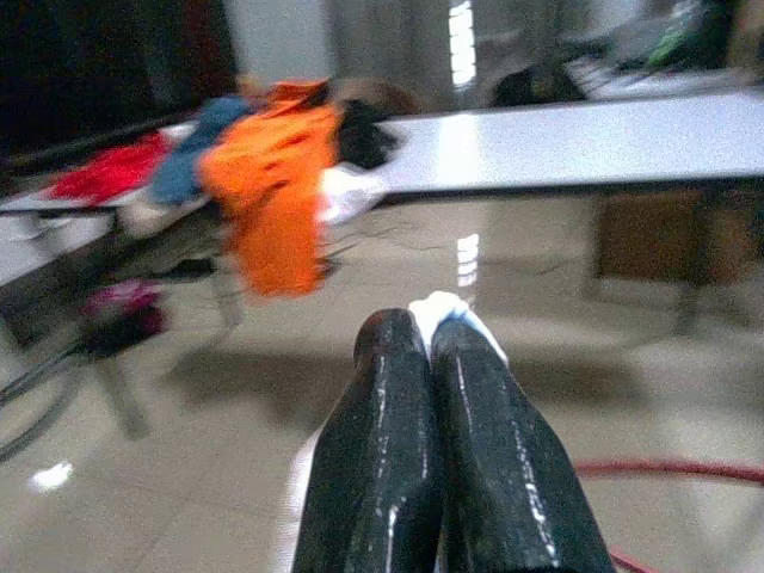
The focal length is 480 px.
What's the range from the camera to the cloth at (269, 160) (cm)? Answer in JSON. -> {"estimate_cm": 82.0}
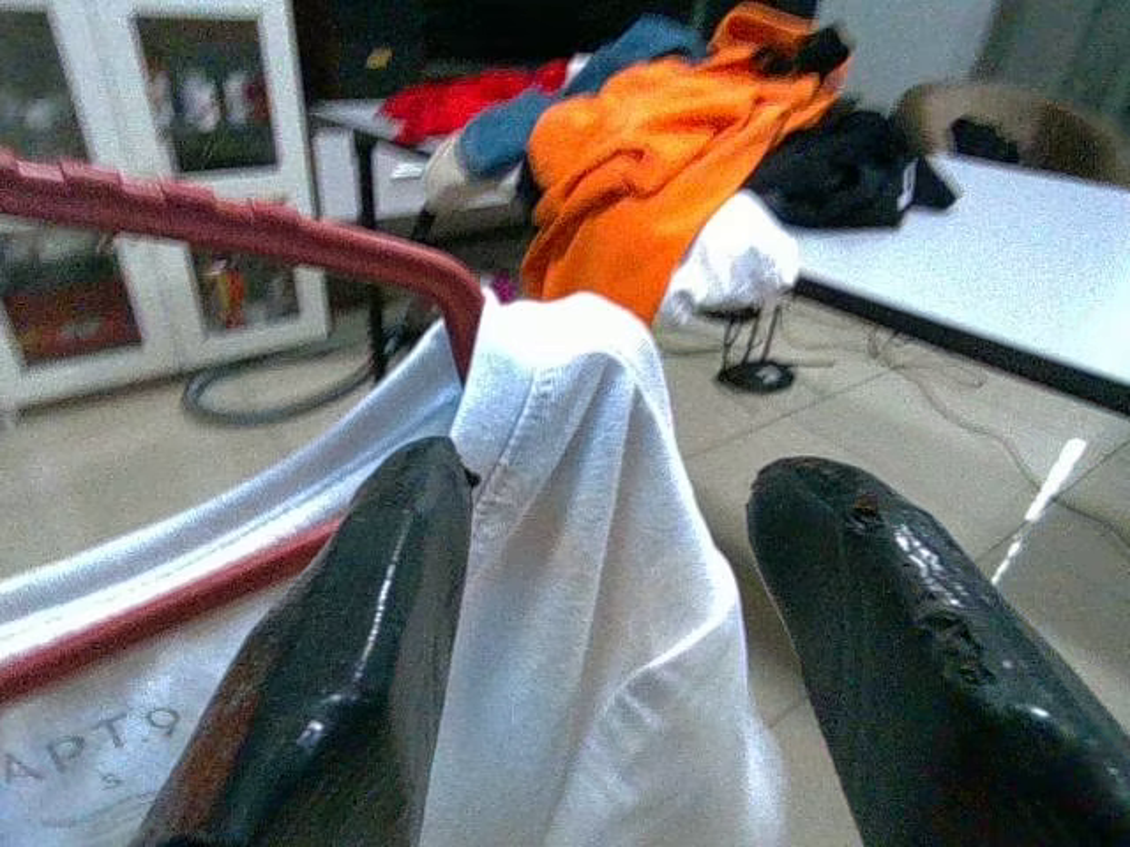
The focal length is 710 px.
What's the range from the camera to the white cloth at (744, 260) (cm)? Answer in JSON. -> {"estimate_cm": 59.0}
